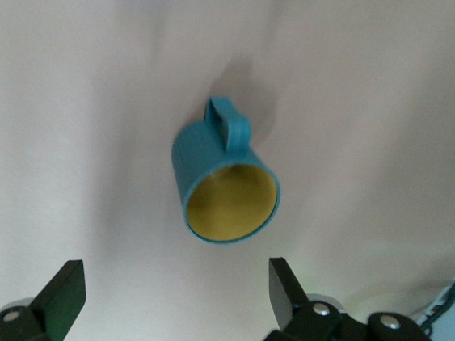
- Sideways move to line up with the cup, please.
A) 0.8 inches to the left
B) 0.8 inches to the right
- B
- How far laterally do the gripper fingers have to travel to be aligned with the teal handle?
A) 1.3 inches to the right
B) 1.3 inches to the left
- A
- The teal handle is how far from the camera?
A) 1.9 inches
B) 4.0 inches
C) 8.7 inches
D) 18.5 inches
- C
